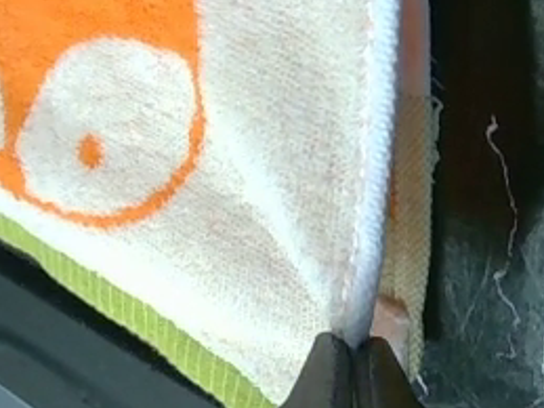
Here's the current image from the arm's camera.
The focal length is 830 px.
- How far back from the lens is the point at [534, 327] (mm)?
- Looks like 158 millimeters.
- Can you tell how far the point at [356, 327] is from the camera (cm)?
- Around 13.9 centimeters.
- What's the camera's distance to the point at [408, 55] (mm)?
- Estimated at 139 millimeters.
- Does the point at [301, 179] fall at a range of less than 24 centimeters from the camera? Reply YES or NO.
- YES
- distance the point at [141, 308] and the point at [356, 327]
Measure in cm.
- Just about 10.3 centimeters.
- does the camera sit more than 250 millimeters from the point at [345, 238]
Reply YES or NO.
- NO
